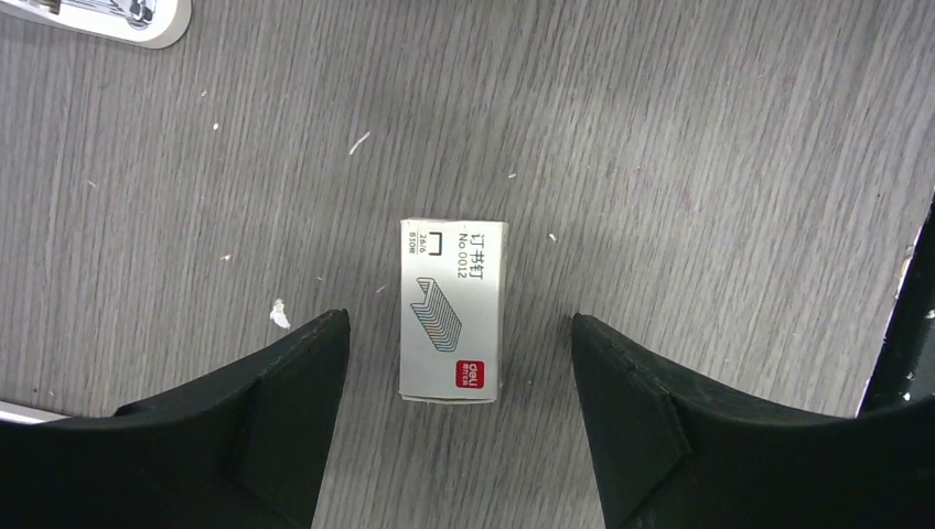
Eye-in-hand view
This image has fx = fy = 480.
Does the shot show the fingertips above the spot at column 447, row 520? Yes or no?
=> Yes.
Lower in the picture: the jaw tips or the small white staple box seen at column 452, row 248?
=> The jaw tips.
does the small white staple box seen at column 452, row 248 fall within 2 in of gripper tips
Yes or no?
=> Yes.
